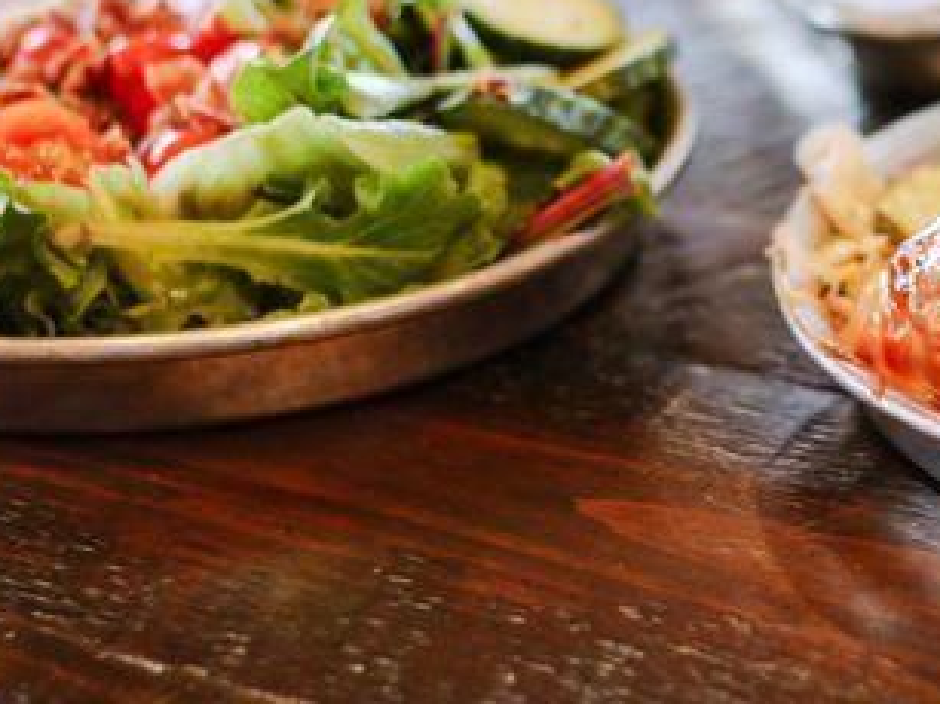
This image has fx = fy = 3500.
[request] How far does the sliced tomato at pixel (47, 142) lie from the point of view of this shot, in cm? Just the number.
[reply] 76.8
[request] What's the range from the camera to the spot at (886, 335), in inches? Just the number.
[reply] 26.8
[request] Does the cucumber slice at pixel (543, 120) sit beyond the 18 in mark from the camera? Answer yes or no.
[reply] Yes
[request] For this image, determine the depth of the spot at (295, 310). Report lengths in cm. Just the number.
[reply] 73.0
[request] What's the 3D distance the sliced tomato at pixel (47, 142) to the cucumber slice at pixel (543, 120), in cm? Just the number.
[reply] 11.0
